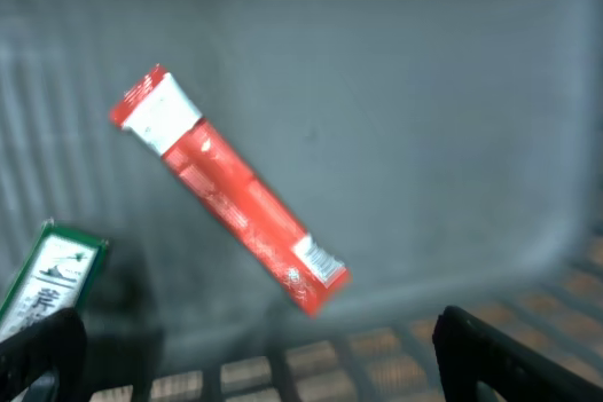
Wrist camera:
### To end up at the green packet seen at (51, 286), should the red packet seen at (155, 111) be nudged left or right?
left

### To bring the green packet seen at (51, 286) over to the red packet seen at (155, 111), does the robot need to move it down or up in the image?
up

